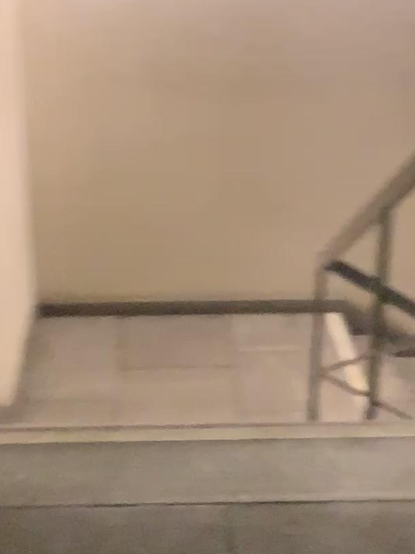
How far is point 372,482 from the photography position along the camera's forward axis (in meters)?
2.35

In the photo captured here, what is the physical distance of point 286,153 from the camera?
3.55m

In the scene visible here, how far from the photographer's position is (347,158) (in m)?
3.49

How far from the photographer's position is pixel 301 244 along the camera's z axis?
143 inches

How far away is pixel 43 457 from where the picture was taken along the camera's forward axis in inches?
94.9

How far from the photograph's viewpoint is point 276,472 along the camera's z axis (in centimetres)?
238
